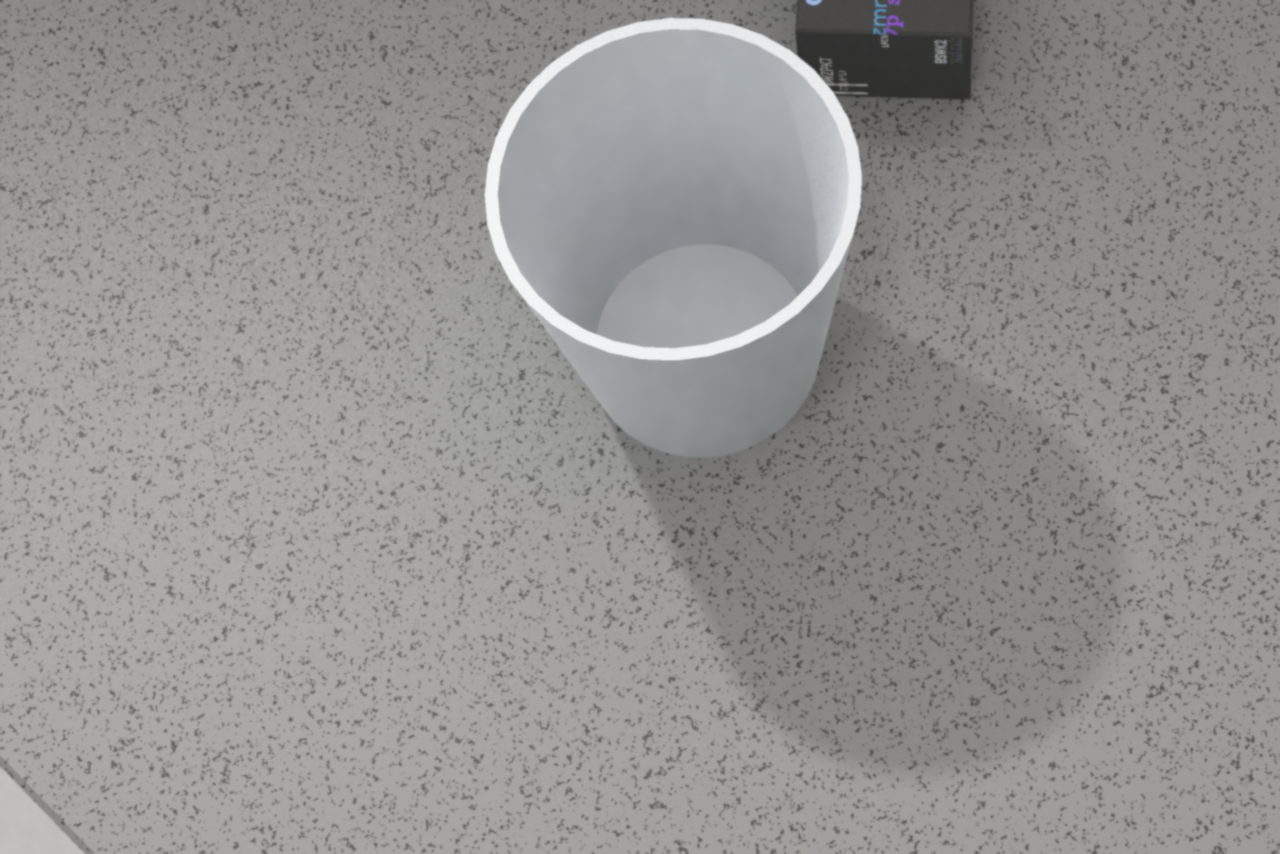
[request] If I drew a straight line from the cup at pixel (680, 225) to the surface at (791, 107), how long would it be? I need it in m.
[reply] 0.078 m.
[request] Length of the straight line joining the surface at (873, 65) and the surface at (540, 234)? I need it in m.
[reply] 0.117 m.
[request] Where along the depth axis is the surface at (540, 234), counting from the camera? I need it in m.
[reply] 0.801 m.
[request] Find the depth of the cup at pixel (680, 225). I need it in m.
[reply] 0.852 m.
